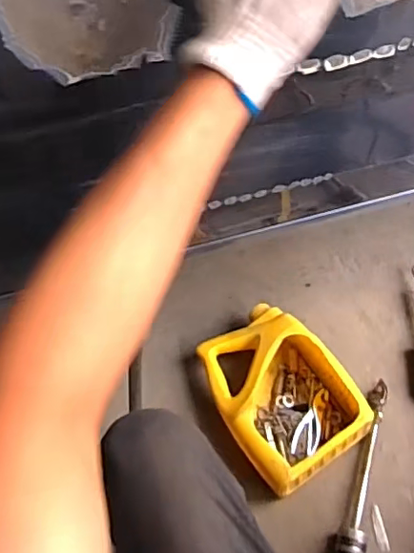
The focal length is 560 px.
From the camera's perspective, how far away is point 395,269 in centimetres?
116.6

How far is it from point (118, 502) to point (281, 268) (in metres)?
0.70

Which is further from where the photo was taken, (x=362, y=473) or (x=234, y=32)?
(x=362, y=473)

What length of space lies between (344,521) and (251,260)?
51.2 cm

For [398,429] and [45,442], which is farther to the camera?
[398,429]

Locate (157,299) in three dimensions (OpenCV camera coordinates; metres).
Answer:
(-0.029, 0.013, 0.353)

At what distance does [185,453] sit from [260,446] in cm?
36.5

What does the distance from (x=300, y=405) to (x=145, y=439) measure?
0.52m

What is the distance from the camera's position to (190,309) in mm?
1116

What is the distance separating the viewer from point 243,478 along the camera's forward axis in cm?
100.7

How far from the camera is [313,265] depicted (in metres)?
1.18

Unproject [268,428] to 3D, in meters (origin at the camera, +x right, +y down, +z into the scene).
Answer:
(0.110, 0.264, 1.006)

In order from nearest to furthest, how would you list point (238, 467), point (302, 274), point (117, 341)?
point (117, 341)
point (238, 467)
point (302, 274)

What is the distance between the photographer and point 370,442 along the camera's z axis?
98.2 centimetres

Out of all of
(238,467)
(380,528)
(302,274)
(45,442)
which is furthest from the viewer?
(302,274)

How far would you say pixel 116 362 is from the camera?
34.3 centimetres

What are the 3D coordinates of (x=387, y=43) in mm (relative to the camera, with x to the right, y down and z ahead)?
(182, -234, 535)

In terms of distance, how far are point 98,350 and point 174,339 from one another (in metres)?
0.78

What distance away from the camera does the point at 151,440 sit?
0.57m

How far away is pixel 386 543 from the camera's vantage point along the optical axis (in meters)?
0.91

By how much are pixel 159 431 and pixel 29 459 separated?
0.29 meters

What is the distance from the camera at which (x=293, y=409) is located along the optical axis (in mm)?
1030

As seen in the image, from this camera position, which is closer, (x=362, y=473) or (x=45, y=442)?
(x=45, y=442)
